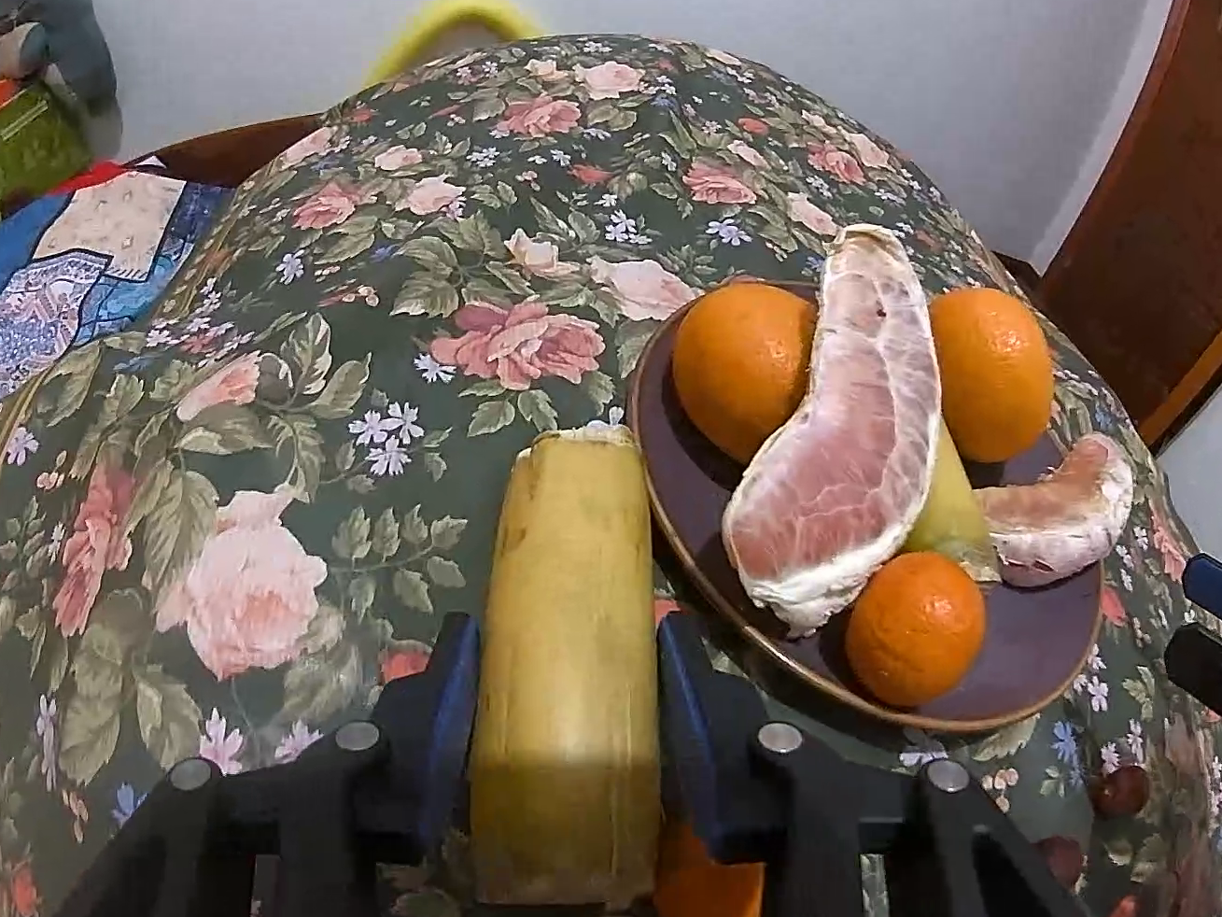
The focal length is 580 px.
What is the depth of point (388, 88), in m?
0.44
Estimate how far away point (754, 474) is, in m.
0.12
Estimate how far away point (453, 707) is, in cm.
8.9
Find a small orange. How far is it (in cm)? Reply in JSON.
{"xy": [915, 633], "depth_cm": 10.5}
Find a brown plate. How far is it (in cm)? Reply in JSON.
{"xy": [1039, 633], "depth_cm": 13.7}
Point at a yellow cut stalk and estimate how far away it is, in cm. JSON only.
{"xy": [568, 692], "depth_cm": 9.7}
